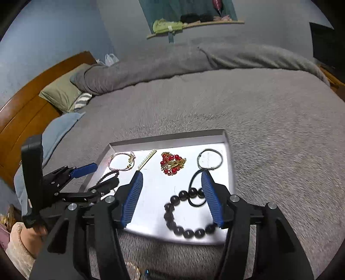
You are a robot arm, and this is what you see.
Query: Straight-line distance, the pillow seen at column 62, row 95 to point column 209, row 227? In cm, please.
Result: 130.6 centimeters.
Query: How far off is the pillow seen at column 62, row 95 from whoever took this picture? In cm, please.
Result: 81.7 centimeters.
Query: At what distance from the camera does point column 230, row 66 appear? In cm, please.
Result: 53.2 centimeters.
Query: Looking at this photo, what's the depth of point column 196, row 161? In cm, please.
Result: 23.9 centimeters.
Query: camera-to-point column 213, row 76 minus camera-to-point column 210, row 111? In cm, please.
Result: 17.4 centimeters.
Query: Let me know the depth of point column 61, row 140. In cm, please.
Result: 58.2 centimeters.
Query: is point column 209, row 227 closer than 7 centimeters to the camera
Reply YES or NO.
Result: NO.
